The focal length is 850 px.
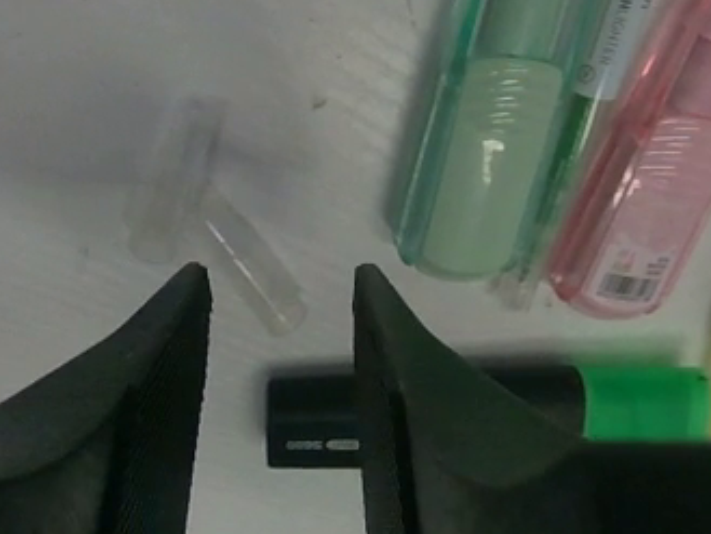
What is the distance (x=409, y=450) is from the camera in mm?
76

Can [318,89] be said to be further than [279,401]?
No

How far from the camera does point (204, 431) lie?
205 millimetres

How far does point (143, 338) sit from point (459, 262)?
79mm

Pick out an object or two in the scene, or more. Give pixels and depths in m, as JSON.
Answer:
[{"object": "green highlighter", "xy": [645, 401], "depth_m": 0.203}, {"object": "mint marker", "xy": [498, 85], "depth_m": 0.153}]

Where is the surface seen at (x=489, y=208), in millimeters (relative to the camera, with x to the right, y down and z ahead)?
(26, -12, 165)

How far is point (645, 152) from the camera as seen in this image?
16.7cm

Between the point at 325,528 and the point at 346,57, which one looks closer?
the point at 346,57

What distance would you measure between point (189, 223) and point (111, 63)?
37 mm

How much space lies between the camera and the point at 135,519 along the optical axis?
8.4cm

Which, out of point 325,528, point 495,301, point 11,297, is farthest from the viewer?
point 325,528

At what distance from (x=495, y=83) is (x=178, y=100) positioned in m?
0.059

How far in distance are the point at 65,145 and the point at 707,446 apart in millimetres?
144

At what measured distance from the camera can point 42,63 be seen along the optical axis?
0.148 metres

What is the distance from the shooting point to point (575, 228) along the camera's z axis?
18.0cm

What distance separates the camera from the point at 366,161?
17.0 cm

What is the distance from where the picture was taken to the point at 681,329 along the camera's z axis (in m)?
0.210

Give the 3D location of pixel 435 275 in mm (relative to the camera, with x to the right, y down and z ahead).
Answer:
(16, 1, 175)
